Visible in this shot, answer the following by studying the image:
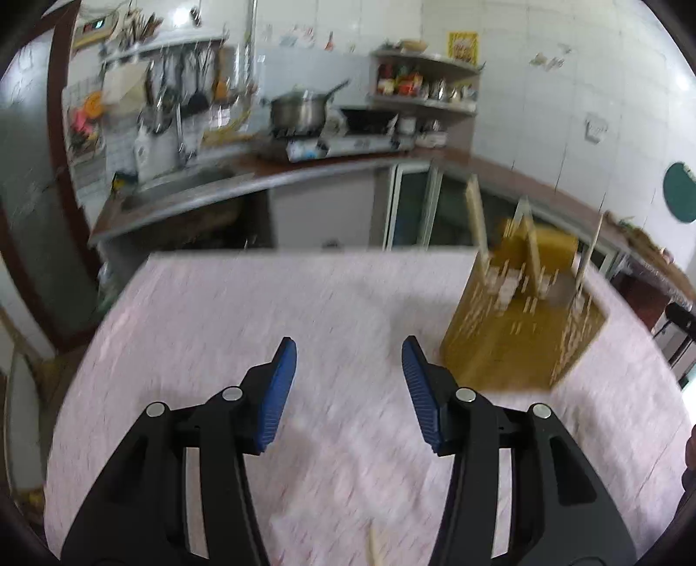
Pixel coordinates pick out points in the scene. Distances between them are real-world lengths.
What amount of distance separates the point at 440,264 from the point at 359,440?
13.13 inches

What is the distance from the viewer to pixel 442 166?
4.208 ft

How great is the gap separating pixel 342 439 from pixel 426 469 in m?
0.085

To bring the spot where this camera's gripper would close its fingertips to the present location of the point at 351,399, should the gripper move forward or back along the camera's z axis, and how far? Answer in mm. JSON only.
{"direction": "forward", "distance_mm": 121}

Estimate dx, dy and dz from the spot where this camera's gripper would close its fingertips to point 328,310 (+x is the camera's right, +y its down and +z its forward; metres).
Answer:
(-0.025, 0.007, 0.222)

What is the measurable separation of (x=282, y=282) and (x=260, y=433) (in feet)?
1.107

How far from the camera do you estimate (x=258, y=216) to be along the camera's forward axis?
0.980 metres

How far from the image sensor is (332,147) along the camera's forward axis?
0.983 m

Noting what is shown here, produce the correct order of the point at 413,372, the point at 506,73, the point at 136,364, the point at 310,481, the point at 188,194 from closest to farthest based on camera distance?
1. the point at 413,372
2. the point at 310,481
3. the point at 136,364
4. the point at 188,194
5. the point at 506,73

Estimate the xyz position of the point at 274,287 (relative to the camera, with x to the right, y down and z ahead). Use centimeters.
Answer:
(-10.7, 1.2, 38.4)

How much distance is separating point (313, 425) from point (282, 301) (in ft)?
0.590

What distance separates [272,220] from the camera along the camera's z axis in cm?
94.1

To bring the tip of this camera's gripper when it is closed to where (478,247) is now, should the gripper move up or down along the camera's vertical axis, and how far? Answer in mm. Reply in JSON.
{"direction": "up", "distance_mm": 65}

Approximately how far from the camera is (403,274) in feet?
1.398

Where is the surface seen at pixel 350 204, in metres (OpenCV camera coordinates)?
(0.014, -0.339, 1.208)

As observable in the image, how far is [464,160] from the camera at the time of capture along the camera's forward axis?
4.425 ft

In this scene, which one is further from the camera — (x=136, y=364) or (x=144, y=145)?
(x=144, y=145)

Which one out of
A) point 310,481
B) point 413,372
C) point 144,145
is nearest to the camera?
point 413,372

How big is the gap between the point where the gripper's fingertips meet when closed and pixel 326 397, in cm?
15.0

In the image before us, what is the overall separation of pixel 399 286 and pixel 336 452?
0.257 m

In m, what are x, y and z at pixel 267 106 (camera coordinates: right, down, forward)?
(-0.423, -0.902, 1.162)

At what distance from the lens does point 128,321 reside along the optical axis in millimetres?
291

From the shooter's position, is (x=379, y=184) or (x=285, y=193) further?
(x=379, y=184)

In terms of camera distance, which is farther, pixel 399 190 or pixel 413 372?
pixel 399 190

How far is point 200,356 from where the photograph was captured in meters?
0.273

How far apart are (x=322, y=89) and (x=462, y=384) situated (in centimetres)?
162.5

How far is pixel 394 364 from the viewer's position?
0.289 meters
